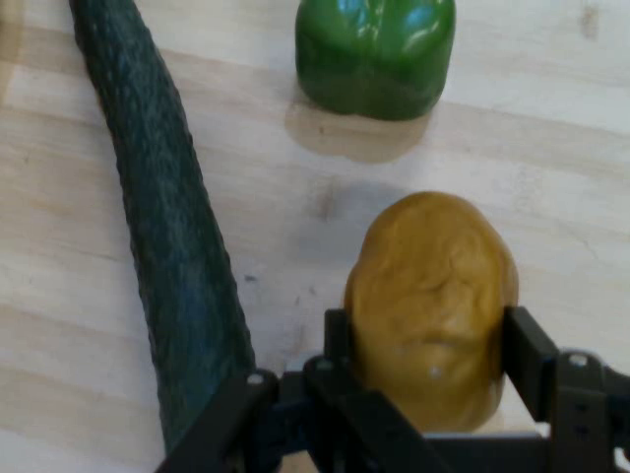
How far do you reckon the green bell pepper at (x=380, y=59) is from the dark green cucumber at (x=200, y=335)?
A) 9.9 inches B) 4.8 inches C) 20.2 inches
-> B
